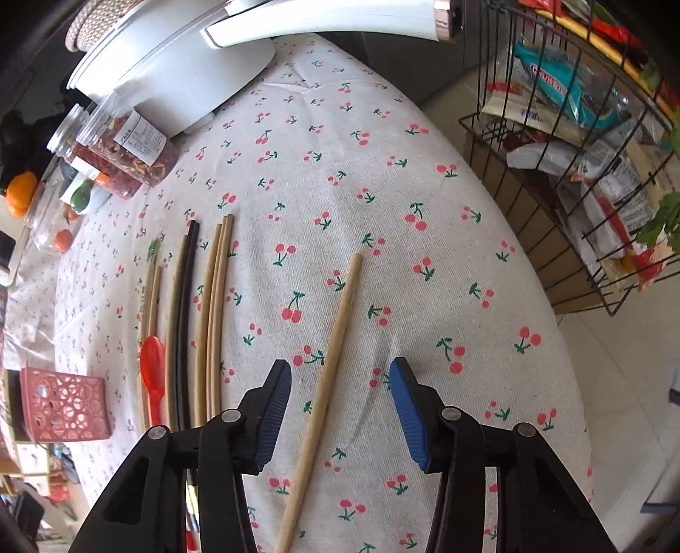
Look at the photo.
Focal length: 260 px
Query: How distant is the lone chopstick near (336,353) from the spot at (369,137)? Measure in cm.
Result: 14.7 cm.
Query: What's the depth of the lone chopstick near (336,353) in this frame? Measure in cm.
Result: 13.0 cm.
Query: In this photo, does the spot at (428,142) lie less than 22 cm from the point the shot was taken from? Yes or no?
Result: Yes.
Query: How far is the spot at (185,243) from where the picture was taken? Measure in cm.
Result: 17.2 cm.
Query: The spot at (369,137) is how far from the camera? Measure in cm.
Result: 15.9 cm.
Query: Let me know the depth of the spot at (247,492). Measure in cm.
Result: 12.2 cm.
Query: Distance of the spot at (247,492) relative to the spot at (185,243)? Measure in cm.
Result: 18.2 cm.
Query: Distance of the spot at (244,96) relative to the spot at (428,142)? Measure in cm.
Result: 21.4 cm.
